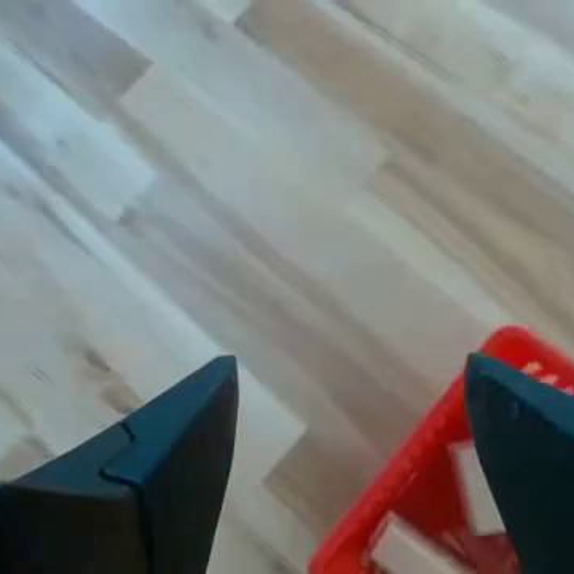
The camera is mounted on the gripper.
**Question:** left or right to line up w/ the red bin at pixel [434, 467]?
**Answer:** Right

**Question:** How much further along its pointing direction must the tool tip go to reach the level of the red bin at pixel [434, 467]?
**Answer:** About 6.0 centimeters

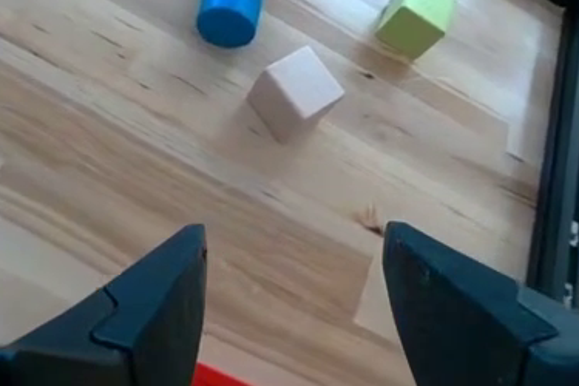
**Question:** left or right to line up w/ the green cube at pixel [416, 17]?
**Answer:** Right

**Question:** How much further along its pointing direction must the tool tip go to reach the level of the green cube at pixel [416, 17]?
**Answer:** About 19.0 centimeters

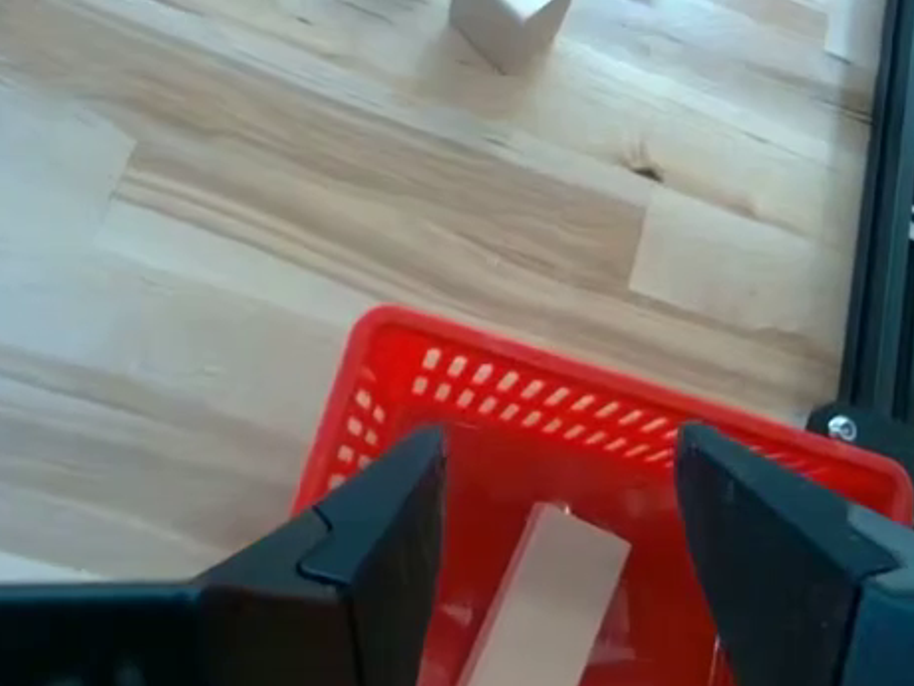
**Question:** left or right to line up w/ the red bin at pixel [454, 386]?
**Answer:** Left

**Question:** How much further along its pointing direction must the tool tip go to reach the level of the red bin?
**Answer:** About 7.0 centimeters

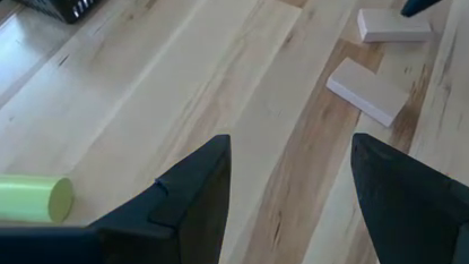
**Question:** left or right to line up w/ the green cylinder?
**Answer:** Left

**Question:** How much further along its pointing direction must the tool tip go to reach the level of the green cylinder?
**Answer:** About 10.1 centimeters

